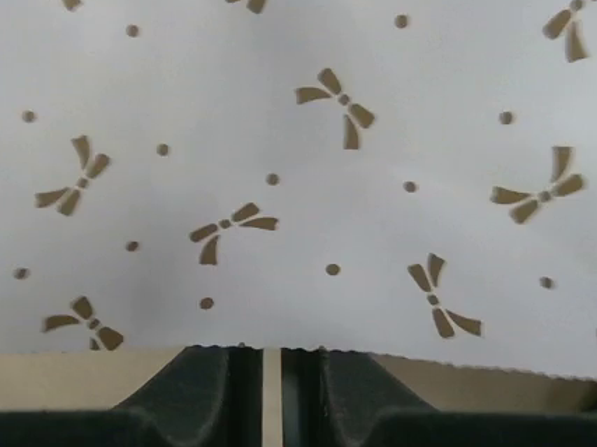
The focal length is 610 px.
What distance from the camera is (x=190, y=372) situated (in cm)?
9.2

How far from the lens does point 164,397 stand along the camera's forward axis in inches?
3.22

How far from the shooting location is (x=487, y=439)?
34mm

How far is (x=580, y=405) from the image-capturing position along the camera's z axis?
0.23 meters

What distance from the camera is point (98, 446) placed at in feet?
0.12

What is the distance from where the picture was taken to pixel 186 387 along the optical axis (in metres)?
0.09

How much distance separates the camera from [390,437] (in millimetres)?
40

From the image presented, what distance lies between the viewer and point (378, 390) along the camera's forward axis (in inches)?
3.36

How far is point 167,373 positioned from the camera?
93 mm
